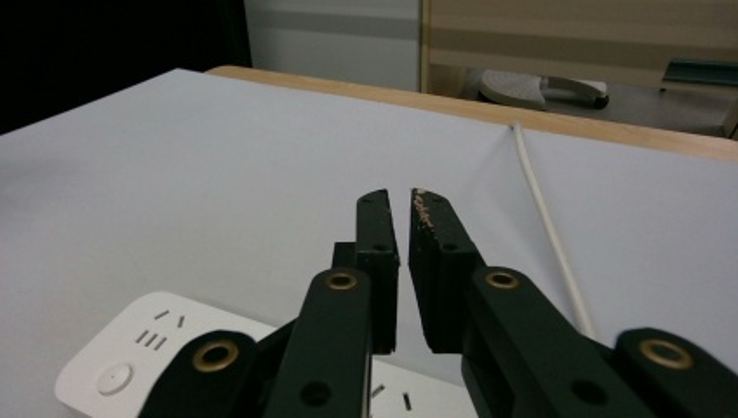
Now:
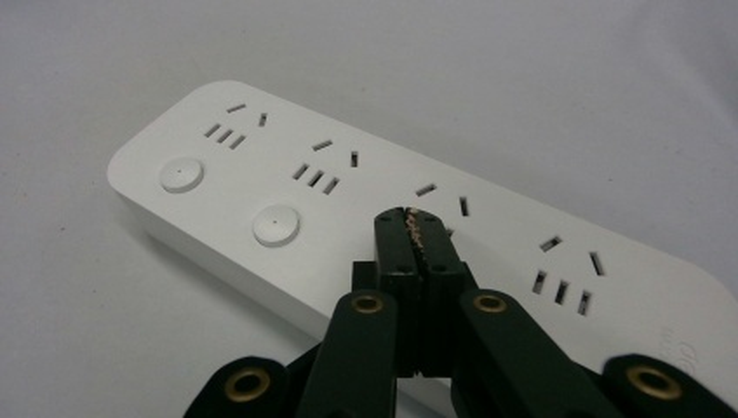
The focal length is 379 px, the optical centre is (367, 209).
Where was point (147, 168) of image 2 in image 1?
[88, 377]
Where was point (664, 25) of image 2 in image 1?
[486, 186]
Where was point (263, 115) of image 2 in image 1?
[182, 317]
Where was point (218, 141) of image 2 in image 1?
[145, 345]
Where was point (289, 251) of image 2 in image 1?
out of view
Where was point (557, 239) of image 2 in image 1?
[383, 381]
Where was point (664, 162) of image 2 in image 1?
hidden
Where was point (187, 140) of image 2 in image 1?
[121, 348]
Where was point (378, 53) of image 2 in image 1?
[281, 240]
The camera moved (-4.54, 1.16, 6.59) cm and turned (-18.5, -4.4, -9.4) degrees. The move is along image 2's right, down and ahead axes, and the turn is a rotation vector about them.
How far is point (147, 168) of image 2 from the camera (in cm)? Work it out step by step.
Same point in image 1: (88, 377)
Lens distortion: small
Without the rotation = (88, 377) rotated by (18.5, 4.4, 9.4) degrees = (135, 202)
Parallax in y = 202 - 168 = 34 px
Pixels from centre = 202 - 209 = -7 px
Depth = (focal length · move down - pixels from centre · move ahead) / parallax = (379 · 1.16 - (-7) · 6.59) / 34 = (439.64 - (-46.13)) / 34 = 485.77 / 34 = 14.3 cm
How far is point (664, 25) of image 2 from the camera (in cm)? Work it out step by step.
Same point in image 1: (486, 186)
Lens distortion: small
Without the rotation = (486, 186) rotated by (18.5, 4.4, 9.4) degrees = (541, 79)
Parallax in x = 541 - 664 = -123 px
Pixels from centre = 541 - 367 = 174 px
Depth = (focal length · move right - pixels from centre · move ahead) / parallax = (379 · (-4.54) - 174 · 6.59) / (-123) = (-1720.66 - 1146.66) / (-123) = -2867.32 / (-123) = 23.3 cm
